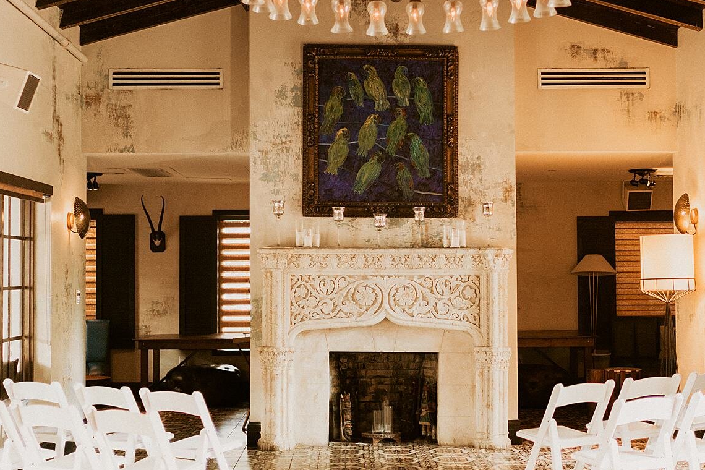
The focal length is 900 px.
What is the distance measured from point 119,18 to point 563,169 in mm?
5151

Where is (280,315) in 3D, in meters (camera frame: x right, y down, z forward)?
(-0.64, 0.72, 8.08)

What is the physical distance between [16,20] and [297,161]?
2649mm

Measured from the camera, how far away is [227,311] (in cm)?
1204

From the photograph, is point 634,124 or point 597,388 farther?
point 634,124

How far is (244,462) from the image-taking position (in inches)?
295

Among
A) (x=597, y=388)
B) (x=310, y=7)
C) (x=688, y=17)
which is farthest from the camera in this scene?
(x=688, y=17)

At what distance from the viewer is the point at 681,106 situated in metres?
8.53

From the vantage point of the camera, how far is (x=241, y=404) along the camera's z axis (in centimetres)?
1080

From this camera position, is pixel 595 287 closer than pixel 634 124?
No

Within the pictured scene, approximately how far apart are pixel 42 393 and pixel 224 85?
4089 mm

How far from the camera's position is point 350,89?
8.26m

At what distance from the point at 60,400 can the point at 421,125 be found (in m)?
4.25

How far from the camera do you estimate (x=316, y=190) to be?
27.0ft

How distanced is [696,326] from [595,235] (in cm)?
393

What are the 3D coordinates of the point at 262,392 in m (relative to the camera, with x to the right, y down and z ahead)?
(-0.81, 1.42, 8.17)

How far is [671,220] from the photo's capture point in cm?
1207

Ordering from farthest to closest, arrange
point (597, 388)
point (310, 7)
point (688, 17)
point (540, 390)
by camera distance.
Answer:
point (540, 390), point (688, 17), point (597, 388), point (310, 7)

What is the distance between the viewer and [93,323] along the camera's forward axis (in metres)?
11.7

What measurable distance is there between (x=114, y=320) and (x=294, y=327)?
4.74 meters

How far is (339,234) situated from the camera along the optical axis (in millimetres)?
8275

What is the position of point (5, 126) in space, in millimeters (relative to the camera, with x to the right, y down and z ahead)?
(-2543, -798, 6708)

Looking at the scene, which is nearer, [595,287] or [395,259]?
[395,259]
